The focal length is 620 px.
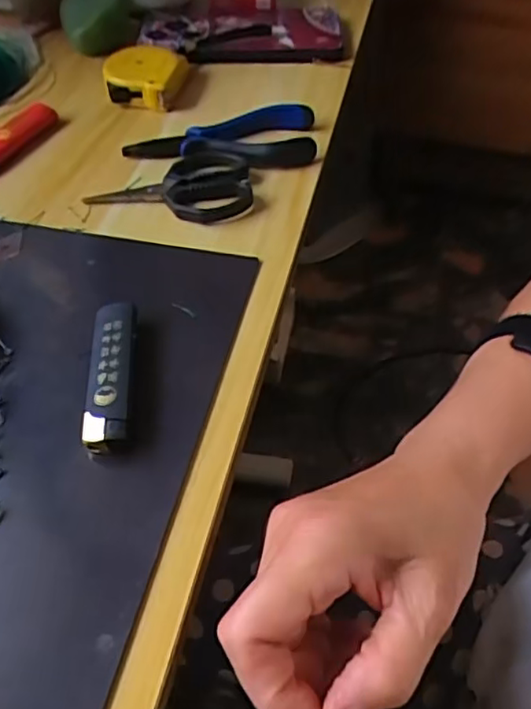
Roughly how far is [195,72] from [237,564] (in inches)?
15.96

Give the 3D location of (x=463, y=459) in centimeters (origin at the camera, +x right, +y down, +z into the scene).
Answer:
(8.7, 4.6, 27.5)

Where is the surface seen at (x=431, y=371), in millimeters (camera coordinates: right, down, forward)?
(352, 37, 1322)

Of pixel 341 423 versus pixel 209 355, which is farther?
pixel 341 423

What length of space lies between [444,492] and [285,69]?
375 mm

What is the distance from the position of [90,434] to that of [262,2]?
47.0cm

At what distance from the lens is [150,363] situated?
0.949ft

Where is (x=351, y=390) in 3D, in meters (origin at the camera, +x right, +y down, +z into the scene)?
(0.179, 0.075, 1.297)

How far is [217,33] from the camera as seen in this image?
49.9 cm

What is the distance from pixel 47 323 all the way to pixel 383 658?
0.215 meters

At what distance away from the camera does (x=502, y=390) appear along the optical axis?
1.013ft

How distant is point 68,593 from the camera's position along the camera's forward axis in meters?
0.225

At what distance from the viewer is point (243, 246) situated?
1.133ft

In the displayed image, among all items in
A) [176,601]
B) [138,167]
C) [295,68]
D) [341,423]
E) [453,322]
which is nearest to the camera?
[176,601]

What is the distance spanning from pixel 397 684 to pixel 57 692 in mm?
114

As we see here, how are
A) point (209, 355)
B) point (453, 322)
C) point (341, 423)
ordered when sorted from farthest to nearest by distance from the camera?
1. point (453, 322)
2. point (341, 423)
3. point (209, 355)

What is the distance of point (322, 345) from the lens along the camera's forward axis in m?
1.387

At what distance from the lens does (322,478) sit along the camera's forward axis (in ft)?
3.956

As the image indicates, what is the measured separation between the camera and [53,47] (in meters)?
0.505

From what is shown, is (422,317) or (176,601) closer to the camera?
(176,601)

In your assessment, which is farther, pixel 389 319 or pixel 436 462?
pixel 389 319

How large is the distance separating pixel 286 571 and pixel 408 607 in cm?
4.8

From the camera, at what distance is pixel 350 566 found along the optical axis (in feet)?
0.721
